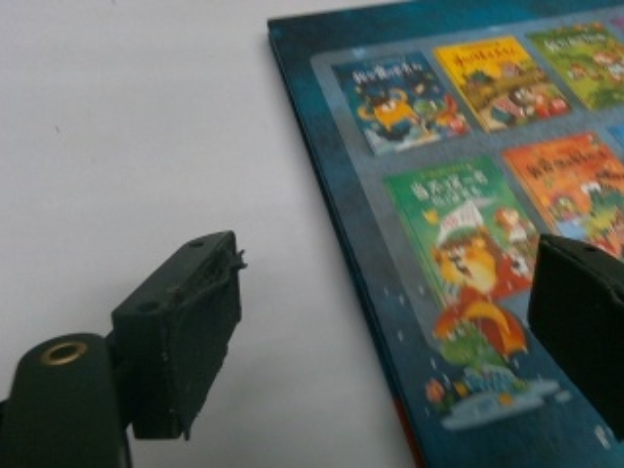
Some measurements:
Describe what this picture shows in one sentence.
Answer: A dark blue children's book with small pictures of colourful illustrated covers lies on a white surface, with two black gripper fingers in the foreground.
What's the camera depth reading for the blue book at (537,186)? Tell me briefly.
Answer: About 14.9cm from the camera.
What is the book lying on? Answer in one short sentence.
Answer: The book is lying on a plain white surface.
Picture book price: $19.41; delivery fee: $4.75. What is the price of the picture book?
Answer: $19.41
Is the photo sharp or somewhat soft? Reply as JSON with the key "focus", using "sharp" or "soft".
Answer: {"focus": "soft"}
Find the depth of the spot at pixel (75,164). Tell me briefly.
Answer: Maybe 14.3cm.
